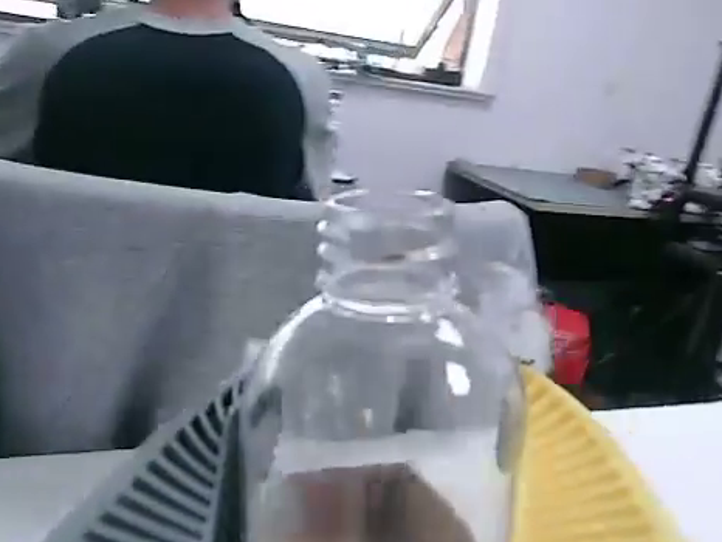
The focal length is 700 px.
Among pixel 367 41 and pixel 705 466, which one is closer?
pixel 705 466

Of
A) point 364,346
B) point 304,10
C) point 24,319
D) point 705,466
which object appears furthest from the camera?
point 304,10

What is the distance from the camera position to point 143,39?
78.0 cm

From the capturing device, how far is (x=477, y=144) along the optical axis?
235.1 cm

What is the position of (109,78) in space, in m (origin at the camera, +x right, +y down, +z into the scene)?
(-0.279, -0.214, 0.767)

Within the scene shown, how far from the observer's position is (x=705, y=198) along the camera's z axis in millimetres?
1859

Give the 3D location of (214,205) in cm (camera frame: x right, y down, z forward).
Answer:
(-9.9, -4.4, 46.9)

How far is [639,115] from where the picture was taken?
2.46m

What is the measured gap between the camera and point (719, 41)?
241.2cm

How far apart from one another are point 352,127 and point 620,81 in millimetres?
957

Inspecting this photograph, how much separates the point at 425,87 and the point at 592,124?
629 millimetres

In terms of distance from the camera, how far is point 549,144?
240.9cm

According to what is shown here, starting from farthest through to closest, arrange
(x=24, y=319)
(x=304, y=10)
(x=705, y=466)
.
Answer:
(x=304, y=10), (x=705, y=466), (x=24, y=319)

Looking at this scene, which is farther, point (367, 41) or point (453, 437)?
point (367, 41)

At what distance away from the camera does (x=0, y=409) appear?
491 mm

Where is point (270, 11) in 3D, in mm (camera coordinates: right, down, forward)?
(-277, -791, 2099)

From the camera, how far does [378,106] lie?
224.9 centimetres

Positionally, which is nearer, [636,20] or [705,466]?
[705,466]

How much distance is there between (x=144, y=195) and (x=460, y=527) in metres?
0.40

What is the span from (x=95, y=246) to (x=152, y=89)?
1.226 feet

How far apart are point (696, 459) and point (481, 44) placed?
1873mm

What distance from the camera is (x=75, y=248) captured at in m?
0.46

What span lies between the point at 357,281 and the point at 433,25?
7.447 feet
